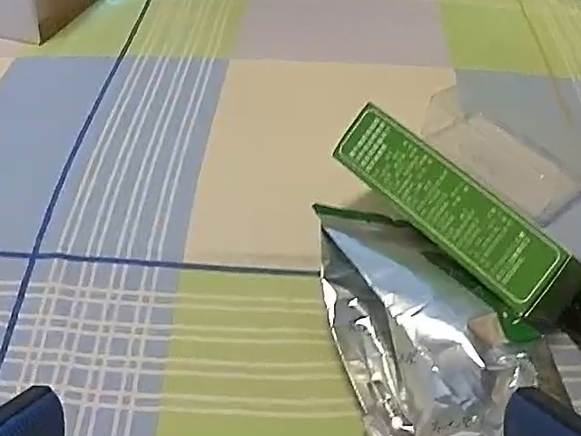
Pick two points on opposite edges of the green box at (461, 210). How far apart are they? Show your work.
True span ≈ 2.9 cm
Endpoints: (435, 242), (482, 187)
Apparent span = √((482 - 435)² + (242 - 187)²) = 72 px
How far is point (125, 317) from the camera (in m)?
0.282
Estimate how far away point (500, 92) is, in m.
0.407
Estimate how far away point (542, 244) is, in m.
0.241
